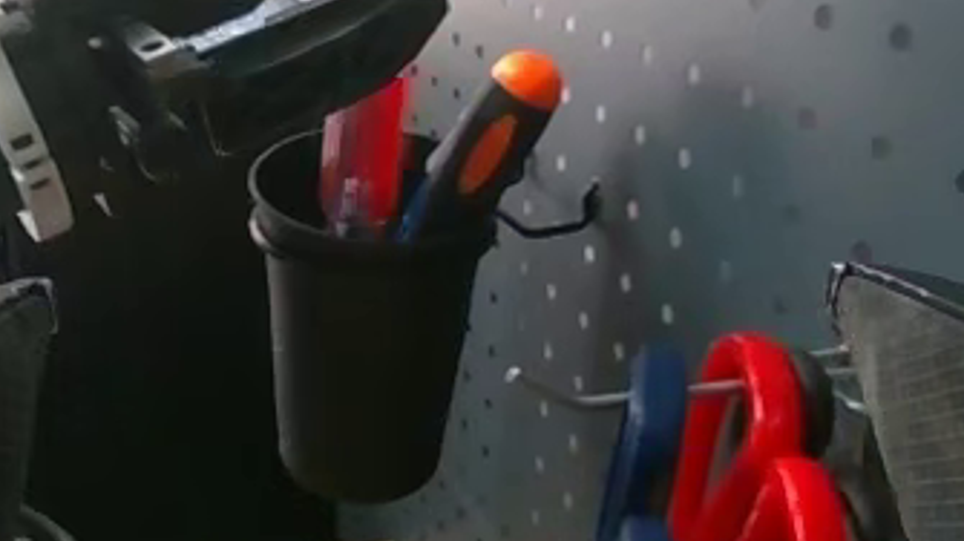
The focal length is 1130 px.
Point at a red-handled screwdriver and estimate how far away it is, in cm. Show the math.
Position in the image: (493, 136)
Edge pixels: (427, 236), (550, 58)
Apparent size = sqrt((550 - 427)^2 + (236 - 58)^2) = 216 px
Real size ≈ 7.0 cm
Depth = focal length * real size / apparent size = 1130 * 7.0 / 216 = 36.6 cm
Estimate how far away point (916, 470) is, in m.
0.091
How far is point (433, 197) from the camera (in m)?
0.368
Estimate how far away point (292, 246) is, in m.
0.370
